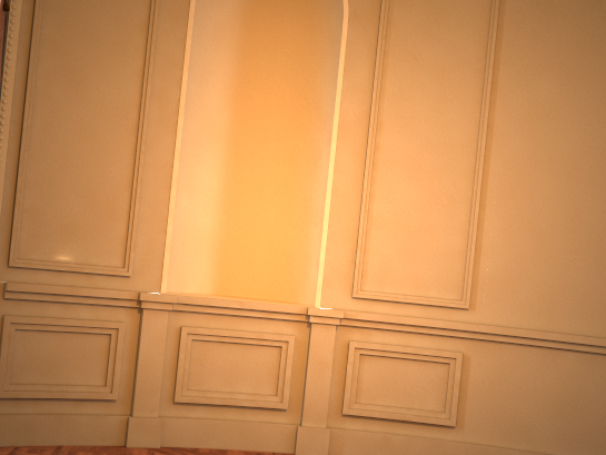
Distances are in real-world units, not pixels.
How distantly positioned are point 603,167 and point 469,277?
1.00 metres

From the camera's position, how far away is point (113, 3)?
18.4 feet

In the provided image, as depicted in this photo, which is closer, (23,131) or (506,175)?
(23,131)

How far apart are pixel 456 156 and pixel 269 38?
1.45m

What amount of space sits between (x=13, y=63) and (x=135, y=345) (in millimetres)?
1695

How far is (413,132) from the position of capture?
5995 mm

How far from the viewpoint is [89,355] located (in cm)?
557

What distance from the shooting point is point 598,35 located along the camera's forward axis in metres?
5.80

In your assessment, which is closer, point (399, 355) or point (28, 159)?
point (28, 159)

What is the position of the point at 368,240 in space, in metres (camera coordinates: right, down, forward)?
(0.40, 0.08, 5.97)

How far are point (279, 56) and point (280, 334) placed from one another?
1.80 m

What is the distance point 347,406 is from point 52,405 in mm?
1720

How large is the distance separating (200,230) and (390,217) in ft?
3.95

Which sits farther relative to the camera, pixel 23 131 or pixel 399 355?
pixel 399 355

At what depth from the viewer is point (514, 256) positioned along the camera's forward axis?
19.3 ft

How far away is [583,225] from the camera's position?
18.9 feet

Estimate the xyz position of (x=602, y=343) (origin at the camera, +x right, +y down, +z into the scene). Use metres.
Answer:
(1.72, 0.66, 5.62)

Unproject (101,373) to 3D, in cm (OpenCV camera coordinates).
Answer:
(-115, 83, 560)

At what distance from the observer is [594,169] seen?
227 inches

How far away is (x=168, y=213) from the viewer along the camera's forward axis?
5.76m

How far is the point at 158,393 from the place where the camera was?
18.6ft
